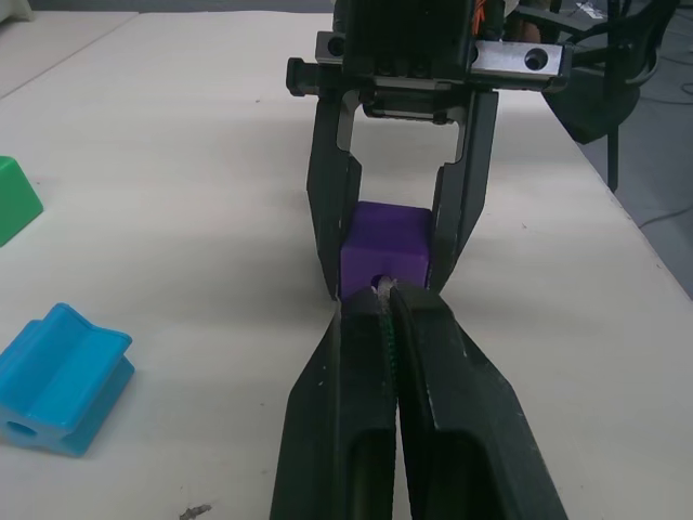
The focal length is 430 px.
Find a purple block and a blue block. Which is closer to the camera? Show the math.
Purple block: pixel (386, 244), depth ≈ 13.1 cm
Blue block: pixel (66, 371), depth ≈ 10.7 cm
Comparison: 10.7 < 13.1
Answer: blue block
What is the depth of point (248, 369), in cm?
13.2
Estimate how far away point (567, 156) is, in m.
0.232
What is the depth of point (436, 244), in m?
0.129
